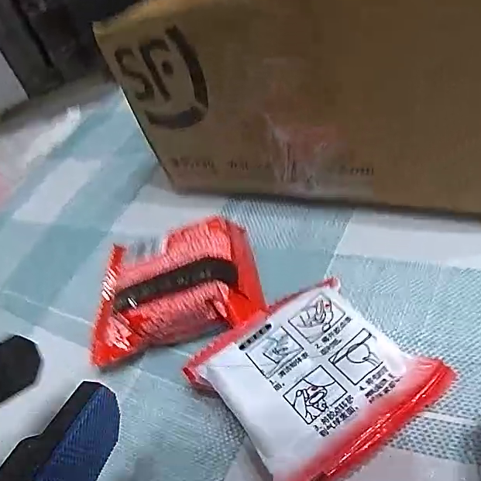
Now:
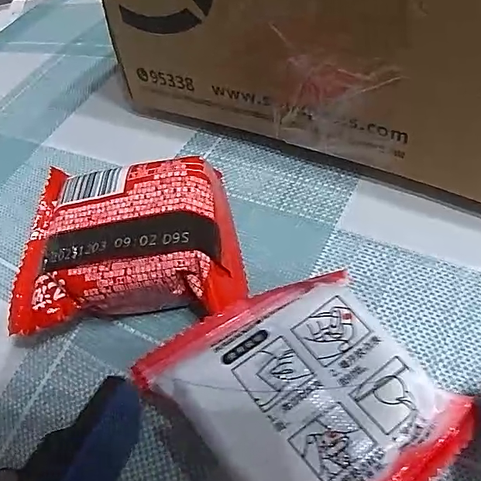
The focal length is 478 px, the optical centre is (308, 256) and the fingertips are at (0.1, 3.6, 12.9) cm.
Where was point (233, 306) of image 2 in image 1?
[251, 318]
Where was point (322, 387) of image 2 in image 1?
[308, 357]
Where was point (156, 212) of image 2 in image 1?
[189, 262]
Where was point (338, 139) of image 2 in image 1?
[325, 184]
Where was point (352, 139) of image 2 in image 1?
[335, 181]
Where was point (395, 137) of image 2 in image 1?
[364, 172]
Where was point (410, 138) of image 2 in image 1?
[375, 170]
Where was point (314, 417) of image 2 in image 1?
[301, 378]
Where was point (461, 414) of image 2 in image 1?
[428, 373]
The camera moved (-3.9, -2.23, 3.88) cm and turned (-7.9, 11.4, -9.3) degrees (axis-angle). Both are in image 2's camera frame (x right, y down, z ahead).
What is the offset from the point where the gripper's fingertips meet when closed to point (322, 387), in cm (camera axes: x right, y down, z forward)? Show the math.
In image 1: (308, 357)
Lens distortion: small
With the camera's turn undone = (308, 357) rotated by (7.9, -11.4, 9.3) degrees = (202, 282)
Shift in x = 202 - 322 = -120 px
Pixels from centre = 202 - 308 = -106 px
Depth = (focal length × move right - pixels from centre × move ahead) / shift = (478 × (-3.9) - (-106) × 3.88) / (-120) = (-1864.2 - (-411.28)) / (-120) = -1452.92 / (-120) = 12.1 cm
Right of the camera = (x - centre x) × depth / focal length = (322 - 308) × 12.1 / 478 = 0.4 cm
Down from the camera = (y - centre y) × depth / focal length = (387 - 256) × 12.1 / 478 = 3.3 cm
From the fingertips = (right, down, depth) - fingertips = (0.4, 3.3, 12.1) - (0.1, 3.6, 12.9) = (0.3, -0.3, -0.8) cm
Between the fingers? yes
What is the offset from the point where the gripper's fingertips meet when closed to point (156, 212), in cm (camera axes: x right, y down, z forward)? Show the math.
In image 1: (189, 262)
Lens distortion: small
With the camera's turn undone = (189, 262) rotated by (7.9, -11.4, 9.3) degrees = (86, 165)
Shift in x = 86 - 156 = -70 px
Pixels from centre = 86 - 308 = -222 px
Depth = (focal length × move right - pixels from centre × move ahead) / shift = (478 × (-3.9) - (-222) × 3.88) / (-70) = (-1864.2 - (-861.36)) / (-70) = -1002.84 / (-70) = 14.3 cm
Right of the camera ≈ -4.7 cm
Down from the camera ≈ -1.4 cm
From the fingertips = (right, down, depth) - fingertips = (-4.7, -1.4, 14.3) - (0.1, 3.6, 12.9) = (-4.8, -5.0, 1.4) cm
Between the fingers? no
